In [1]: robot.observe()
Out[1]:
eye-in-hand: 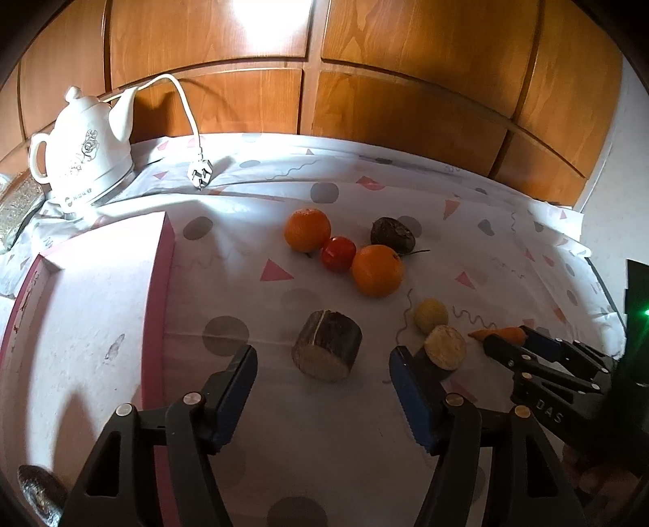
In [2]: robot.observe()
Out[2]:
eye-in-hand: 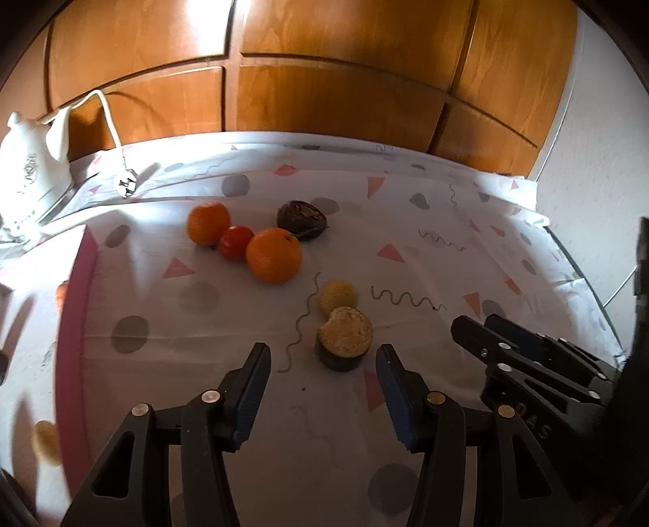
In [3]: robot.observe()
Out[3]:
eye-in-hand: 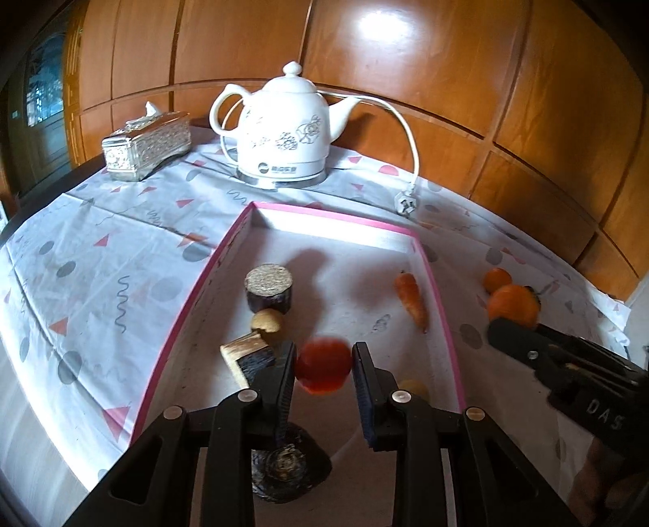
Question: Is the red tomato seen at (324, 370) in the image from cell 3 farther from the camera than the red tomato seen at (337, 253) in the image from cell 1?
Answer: No

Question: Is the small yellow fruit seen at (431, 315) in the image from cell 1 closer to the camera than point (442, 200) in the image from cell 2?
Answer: Yes

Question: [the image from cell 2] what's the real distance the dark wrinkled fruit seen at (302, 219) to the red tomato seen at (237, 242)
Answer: 0.063 m

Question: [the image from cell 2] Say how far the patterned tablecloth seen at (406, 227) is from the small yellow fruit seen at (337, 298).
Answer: 0.148 m

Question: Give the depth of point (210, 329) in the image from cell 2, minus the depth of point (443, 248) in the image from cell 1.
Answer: -0.101 m

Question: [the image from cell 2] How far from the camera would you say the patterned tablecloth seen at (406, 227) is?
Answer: 0.262 m

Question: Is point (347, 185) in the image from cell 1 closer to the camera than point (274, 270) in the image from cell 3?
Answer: No

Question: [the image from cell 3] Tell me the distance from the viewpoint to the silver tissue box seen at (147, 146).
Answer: 0.311 m

